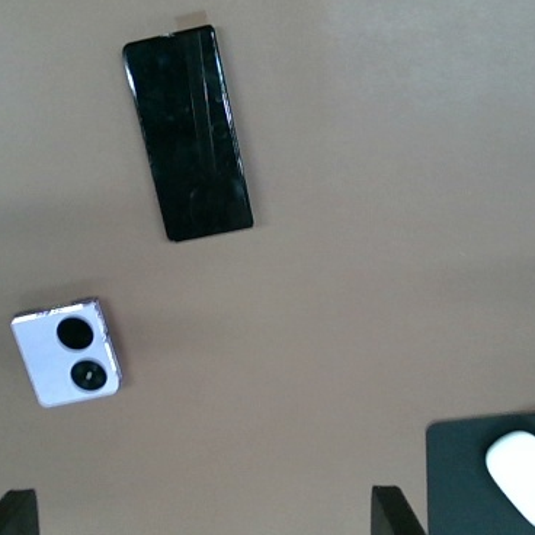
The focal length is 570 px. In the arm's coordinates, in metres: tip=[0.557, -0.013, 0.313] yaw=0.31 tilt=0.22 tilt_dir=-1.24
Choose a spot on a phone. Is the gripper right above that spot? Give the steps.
Phone: pixel (175, 69)
Going straight down, the gripper lands at: (227, 241)
Offset right in the image ≈ -0.036 m
Offset up in the image ≈ 0.137 m
Image right, in the arm's axes = (cos(yaw), sin(yaw)) = (cos(0.31), sin(0.31)) = (0.952, 0.305)
Image up, in the arm's axes = (-sin(yaw), cos(yaw)) = (-0.305, 0.952)
Move = offset right × image right + offset up × image up = -0.036 × (0.952, 0.305) + 0.137 × (-0.305, 0.952) = (-0.076, 0.119) m
Goal = tip + move = (0.557, -0.013) + (-0.076, 0.119) = (0.481, 0.106) m
Distance to move = √((-0.076)² + 0.119²) = 0.141 m
Lined up (within 0.02 m)? 0.141 ≥ 0.02, so no
